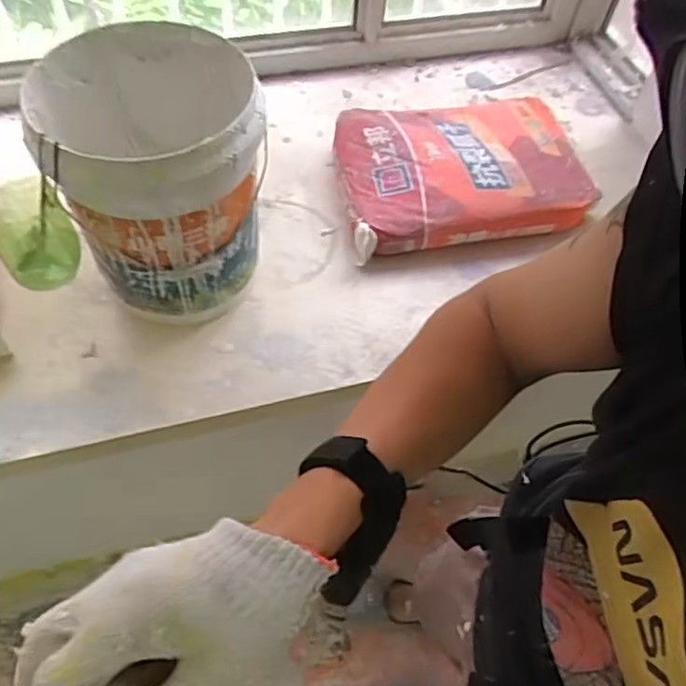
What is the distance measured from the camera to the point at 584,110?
56.38 inches

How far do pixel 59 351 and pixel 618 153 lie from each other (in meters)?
1.169

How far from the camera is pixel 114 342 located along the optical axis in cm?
101.7

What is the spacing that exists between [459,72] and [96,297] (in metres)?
1.005

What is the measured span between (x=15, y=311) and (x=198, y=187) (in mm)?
432

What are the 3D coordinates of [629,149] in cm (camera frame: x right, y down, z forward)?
(61.0, -41.2, 132.1)

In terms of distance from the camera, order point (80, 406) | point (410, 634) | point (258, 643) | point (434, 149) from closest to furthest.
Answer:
point (258, 643) < point (80, 406) < point (434, 149) < point (410, 634)

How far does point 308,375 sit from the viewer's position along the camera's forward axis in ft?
3.187

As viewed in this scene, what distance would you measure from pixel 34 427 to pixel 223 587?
2.419ft

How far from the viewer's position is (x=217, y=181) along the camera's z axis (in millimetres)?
785

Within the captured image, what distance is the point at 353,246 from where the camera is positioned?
44.74 inches

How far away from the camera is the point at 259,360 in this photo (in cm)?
99.5

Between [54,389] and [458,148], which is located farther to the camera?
[458,148]

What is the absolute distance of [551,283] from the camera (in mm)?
380

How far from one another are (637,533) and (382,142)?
987 millimetres

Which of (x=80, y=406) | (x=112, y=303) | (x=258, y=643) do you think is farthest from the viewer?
(x=112, y=303)

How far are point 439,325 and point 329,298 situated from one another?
66.7cm

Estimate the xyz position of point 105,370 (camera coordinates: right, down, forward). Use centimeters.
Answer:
(-37.7, 4.4, 98.6)

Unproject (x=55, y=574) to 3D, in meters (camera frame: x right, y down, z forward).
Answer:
(-0.642, 0.517, 1.387)

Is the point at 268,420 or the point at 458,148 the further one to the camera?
the point at 458,148

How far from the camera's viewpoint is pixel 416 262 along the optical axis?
1.130 metres

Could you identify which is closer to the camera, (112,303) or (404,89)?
(112,303)

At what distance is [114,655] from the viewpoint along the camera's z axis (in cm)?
26.8
